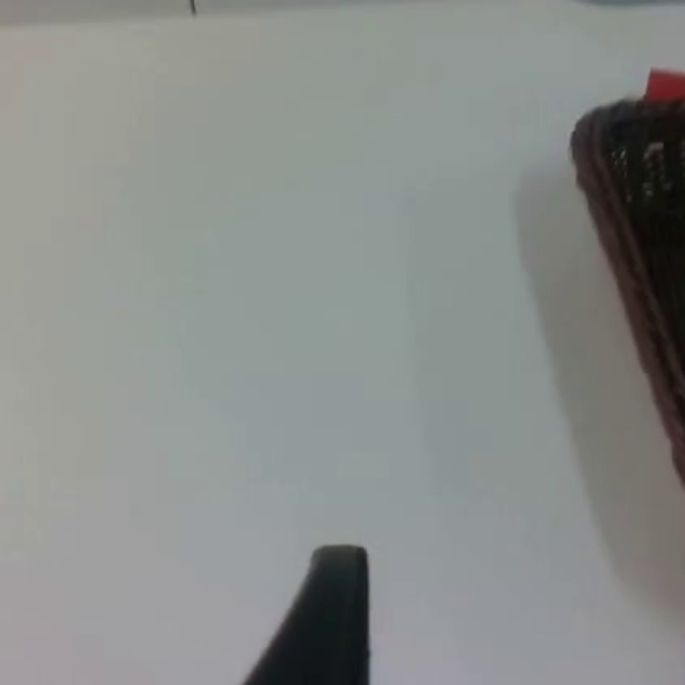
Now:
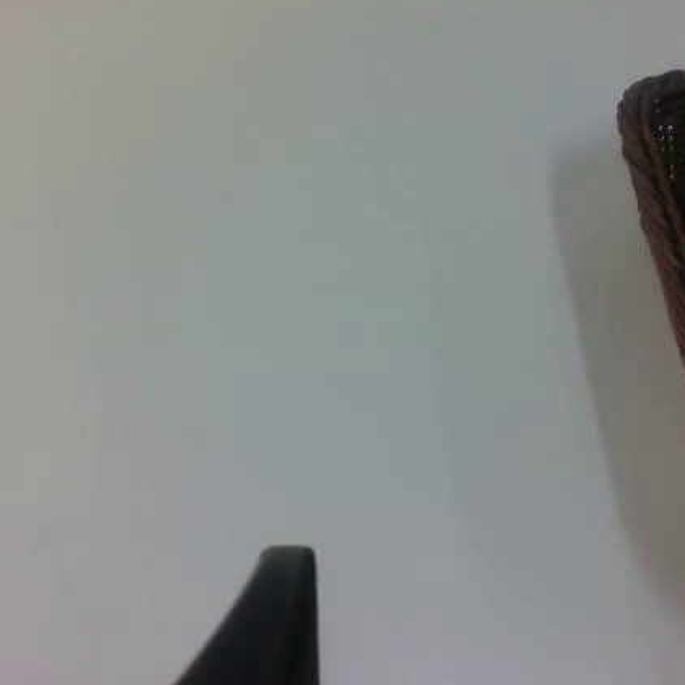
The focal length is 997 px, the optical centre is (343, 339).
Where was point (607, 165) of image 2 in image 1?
[567, 191]
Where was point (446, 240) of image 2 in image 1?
[416, 272]
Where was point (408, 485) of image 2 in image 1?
[392, 511]
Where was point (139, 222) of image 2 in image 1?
[118, 271]
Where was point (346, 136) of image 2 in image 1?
[315, 177]
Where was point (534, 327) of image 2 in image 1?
[505, 351]
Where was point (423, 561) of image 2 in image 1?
[410, 584]
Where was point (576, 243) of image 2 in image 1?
[541, 268]
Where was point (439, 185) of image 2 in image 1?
[407, 219]
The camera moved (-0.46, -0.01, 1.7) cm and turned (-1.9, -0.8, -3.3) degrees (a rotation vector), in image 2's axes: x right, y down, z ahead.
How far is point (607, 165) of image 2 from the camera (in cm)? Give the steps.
In image 1: (567, 191)
Lens distortion: small
Corrected for the turn = (567, 191) rotated by (1.9, 0.8, 3.3) degrees = (592, 170)
Shift in x = 592 - 607 = -15 px
Pixels from centre = 592 - 343 = 249 px
Depth = (focal length · move right - pixels from centre · move ahead) / shift = (997 · (-0.46) - 249 · 1.7) / (-15) = (-458.62 - 423.3) / (-15) = -881.92 / (-15) = 58.8 cm
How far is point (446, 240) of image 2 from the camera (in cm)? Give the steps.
In image 1: (416, 272)
Lens distortion: small
Corrected for the turn = (416, 272) rotated by (1.9, 0.8, 3.3) degrees = (435, 243)
Shift in x = 435 - 446 = -11 px
Pixels from centre = 435 - 343 = 92 px
Depth = (focal length · move right - pixels from centre · move ahead) / shift = (997 · (-0.46) - 92 · 1.7) / (-11) = (-458.62 - 156.4) / (-11) = -615.02 / (-11) = 55.9 cm
